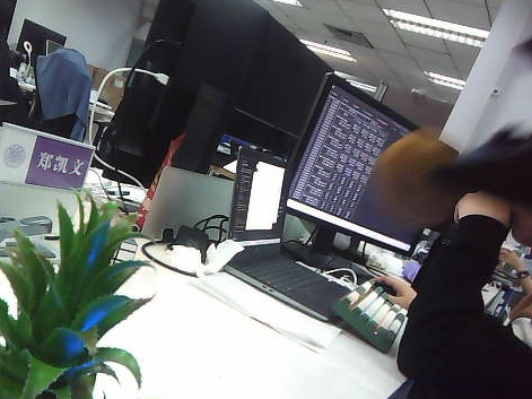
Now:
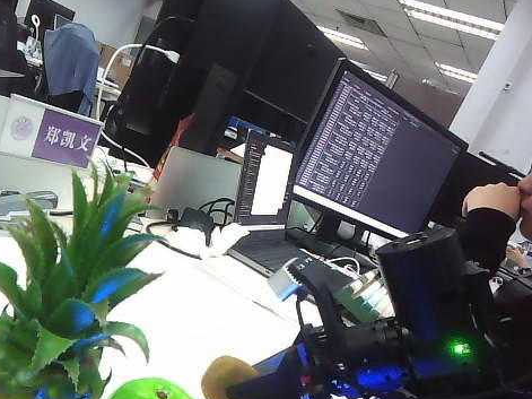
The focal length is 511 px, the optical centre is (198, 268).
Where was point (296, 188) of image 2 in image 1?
[289, 202]
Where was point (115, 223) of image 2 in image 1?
[102, 251]
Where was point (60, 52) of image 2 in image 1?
[52, 78]
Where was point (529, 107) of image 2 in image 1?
[518, 112]
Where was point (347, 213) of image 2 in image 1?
[341, 224]
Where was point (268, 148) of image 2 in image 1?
[259, 164]
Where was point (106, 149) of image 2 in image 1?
[100, 171]
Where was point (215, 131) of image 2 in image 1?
[206, 149]
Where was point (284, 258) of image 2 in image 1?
[280, 271]
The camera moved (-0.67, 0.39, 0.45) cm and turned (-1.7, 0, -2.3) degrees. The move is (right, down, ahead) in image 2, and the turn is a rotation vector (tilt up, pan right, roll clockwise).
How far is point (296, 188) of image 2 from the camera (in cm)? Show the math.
Same point in image 1: (289, 202)
Lens distortion: small
Without the rotation = (289, 202) rotated by (1.7, 0, 2.3) degrees = (292, 190)
Parallax in x = 292 − 296 = -4 px, too small to triangulate
Depth by eye ≈ 134.5 cm
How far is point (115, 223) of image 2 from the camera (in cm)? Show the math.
Same point in image 1: (102, 251)
Lens distortion: small
Without the rotation = (102, 251) rotated by (1.7, 0, 2.3) degrees = (103, 232)
Parallax in x = 103 − 115 = -12 px
Pixels from centre = 103 − 198 = -95 px
Depth = (focal length × move right − pixels from centre × move ahead) / parallax = (511 × (-0.67) − (-95) × 0.45) / (-12) = (-342.37 − (-42.75)) / (-12) = -299.62 / (-12) = 25.0 cm
